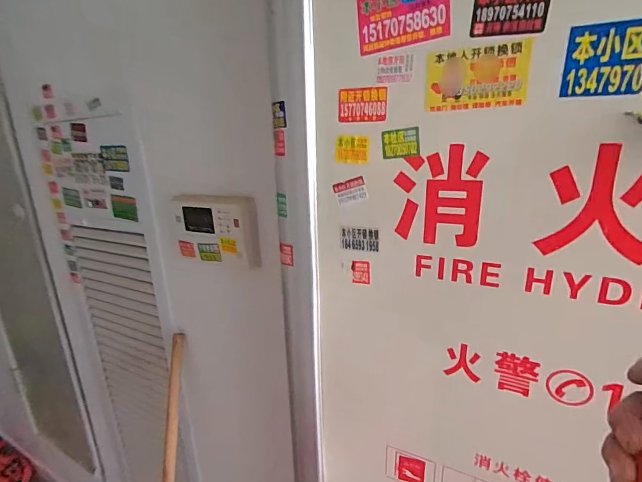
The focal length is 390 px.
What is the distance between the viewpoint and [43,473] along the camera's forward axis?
5.372 feet

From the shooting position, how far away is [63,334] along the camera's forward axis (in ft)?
3.63

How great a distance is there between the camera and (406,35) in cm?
40.1

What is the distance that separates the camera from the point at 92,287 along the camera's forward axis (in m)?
1.02

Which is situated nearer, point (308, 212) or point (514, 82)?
point (514, 82)

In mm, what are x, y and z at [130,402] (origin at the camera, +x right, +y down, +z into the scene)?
(-595, 505, 1166)

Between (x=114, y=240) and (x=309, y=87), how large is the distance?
0.74 m

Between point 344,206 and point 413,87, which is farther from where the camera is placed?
point 344,206

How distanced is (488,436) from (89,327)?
3.394 ft

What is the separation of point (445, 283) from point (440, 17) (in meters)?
0.27

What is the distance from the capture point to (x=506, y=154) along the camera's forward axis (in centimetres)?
38.6

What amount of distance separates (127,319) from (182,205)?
59.3 centimetres

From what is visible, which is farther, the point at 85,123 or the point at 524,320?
the point at 85,123

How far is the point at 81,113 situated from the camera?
31.38 inches

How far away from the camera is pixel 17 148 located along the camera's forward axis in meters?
0.99

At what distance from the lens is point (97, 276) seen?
1.01 metres

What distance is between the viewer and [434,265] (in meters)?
0.44

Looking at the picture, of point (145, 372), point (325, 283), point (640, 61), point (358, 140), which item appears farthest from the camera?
point (145, 372)

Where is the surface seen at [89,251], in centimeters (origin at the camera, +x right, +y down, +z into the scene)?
(-59.9, 2.6, 97.6)

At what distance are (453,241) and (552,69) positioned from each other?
0.17 meters

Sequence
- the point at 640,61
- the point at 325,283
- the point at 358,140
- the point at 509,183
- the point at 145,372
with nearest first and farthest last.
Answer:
the point at 640,61 < the point at 509,183 < the point at 358,140 < the point at 325,283 < the point at 145,372

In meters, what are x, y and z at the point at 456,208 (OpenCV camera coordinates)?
(0.141, -0.034, 0.420)

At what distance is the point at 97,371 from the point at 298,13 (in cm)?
111.8
